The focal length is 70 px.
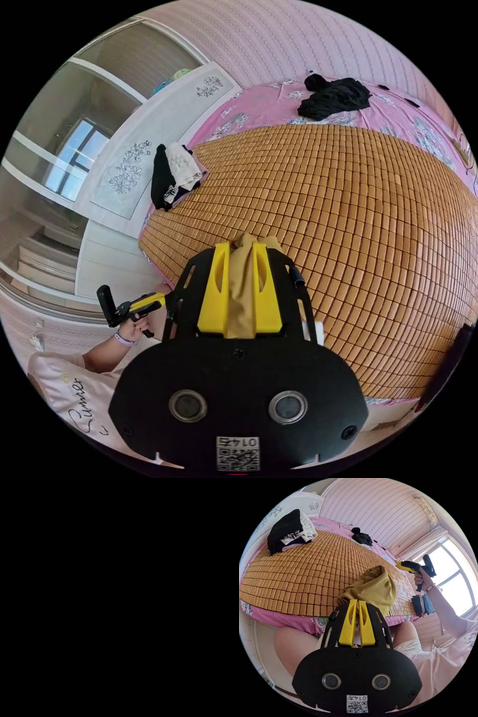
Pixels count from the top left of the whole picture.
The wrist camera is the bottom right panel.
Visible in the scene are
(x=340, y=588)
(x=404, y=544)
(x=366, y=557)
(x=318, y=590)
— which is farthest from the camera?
(x=404, y=544)

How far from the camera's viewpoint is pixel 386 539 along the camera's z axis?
4.972 ft

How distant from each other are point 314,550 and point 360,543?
27.24 inches

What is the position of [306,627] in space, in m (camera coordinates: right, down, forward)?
(-0.193, 0.100, 0.202)

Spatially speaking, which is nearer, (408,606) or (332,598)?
(332,598)

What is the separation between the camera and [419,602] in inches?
29.31

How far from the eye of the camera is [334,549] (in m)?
0.43

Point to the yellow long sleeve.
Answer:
(374, 588)

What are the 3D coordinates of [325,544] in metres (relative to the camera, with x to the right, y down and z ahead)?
(-0.261, -0.424, 0.400)

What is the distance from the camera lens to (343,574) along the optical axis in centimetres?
36.7

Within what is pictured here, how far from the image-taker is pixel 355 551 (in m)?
0.58

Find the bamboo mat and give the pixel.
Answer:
(306, 570)

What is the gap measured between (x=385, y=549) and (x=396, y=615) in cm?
169.6

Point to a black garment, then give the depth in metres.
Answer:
(362, 537), 0.775 metres

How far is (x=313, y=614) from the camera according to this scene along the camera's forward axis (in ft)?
0.70

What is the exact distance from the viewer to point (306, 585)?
0.769 feet

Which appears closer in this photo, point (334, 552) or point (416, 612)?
point (334, 552)

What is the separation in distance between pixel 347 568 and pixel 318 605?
276 millimetres

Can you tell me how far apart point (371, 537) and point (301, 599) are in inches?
85.84

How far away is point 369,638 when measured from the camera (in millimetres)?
64
